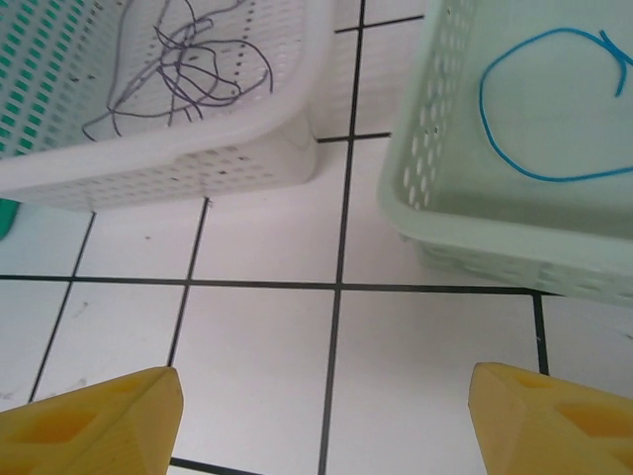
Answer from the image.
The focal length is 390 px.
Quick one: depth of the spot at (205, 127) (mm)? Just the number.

148

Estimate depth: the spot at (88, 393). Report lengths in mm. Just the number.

76

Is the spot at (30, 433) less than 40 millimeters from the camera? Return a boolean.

False

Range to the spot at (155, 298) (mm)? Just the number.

253

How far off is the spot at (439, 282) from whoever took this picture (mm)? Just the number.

204

